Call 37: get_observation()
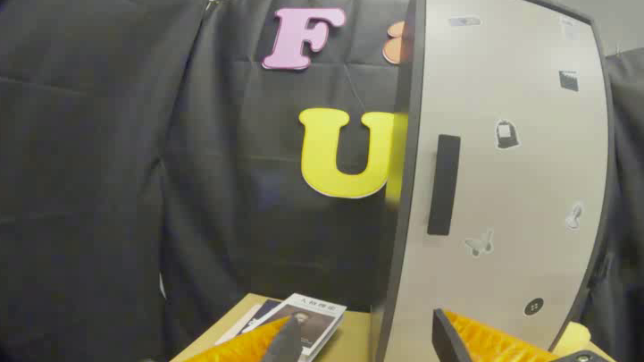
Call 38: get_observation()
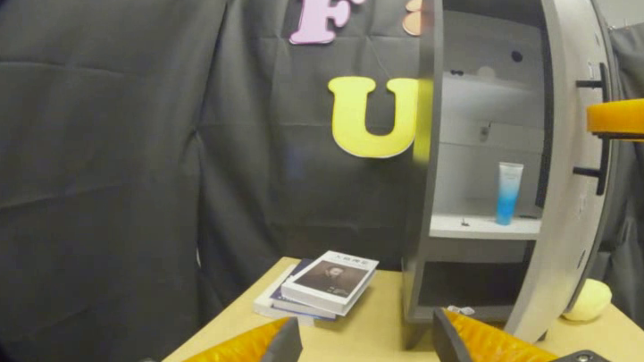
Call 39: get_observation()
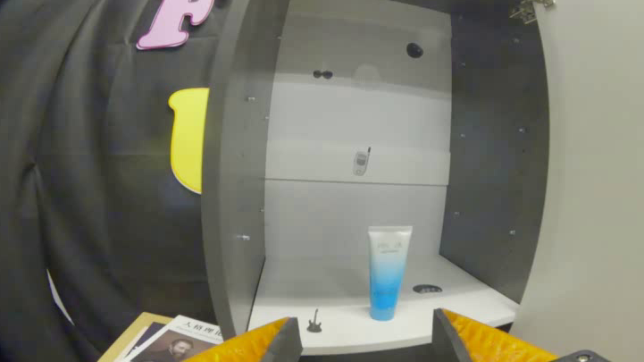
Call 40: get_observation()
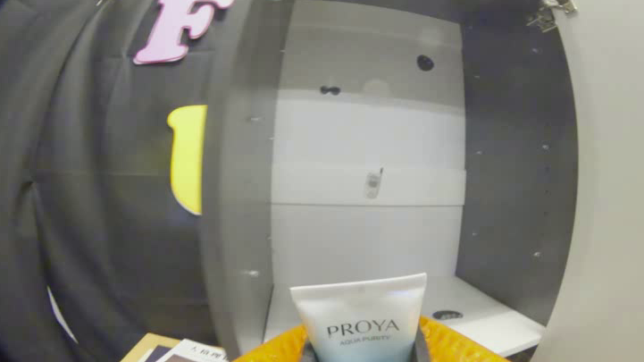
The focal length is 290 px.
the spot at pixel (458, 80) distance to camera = 51.8 centimetres
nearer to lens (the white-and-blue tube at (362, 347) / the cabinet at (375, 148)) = the white-and-blue tube
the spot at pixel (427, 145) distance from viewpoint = 50.5 centimetres
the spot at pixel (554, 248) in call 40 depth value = 26.5 centimetres
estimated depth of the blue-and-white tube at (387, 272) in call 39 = 30.6 centimetres
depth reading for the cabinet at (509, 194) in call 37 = 35.2 centimetres
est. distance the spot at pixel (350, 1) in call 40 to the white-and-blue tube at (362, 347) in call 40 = 64.1 centimetres
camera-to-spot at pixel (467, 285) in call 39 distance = 39.2 centimetres
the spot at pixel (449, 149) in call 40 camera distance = 50.8 centimetres
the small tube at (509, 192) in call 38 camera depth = 47.2 centimetres
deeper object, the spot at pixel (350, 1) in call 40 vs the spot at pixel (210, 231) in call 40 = the spot at pixel (350, 1) in call 40
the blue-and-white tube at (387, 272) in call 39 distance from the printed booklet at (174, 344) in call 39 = 51.6 centimetres
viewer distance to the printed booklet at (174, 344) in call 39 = 45.8 centimetres
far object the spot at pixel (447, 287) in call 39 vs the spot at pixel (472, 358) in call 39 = the spot at pixel (447, 287) in call 39
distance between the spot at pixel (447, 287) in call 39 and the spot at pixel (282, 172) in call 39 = 36.7 centimetres
